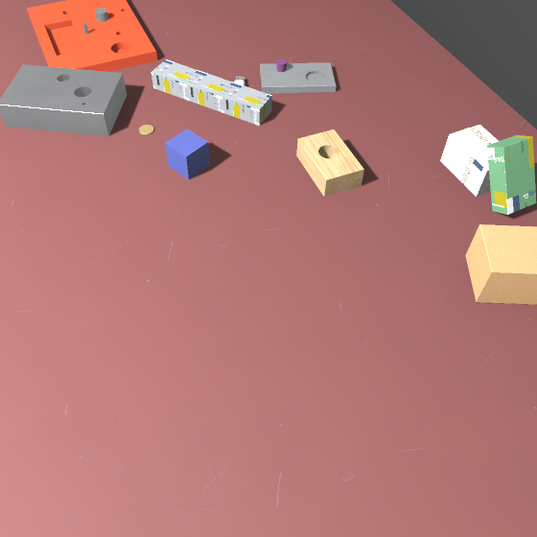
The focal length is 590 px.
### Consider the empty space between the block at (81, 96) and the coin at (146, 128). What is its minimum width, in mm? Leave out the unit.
34

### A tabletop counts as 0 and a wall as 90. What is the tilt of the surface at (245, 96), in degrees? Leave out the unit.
0

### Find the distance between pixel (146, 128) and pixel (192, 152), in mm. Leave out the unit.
111

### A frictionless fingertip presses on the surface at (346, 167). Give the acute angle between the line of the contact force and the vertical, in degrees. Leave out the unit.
0

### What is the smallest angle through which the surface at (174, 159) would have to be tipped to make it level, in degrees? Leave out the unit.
90

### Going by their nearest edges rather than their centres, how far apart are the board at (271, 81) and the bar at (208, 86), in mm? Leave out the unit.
28

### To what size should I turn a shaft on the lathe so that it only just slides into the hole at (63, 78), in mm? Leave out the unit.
16

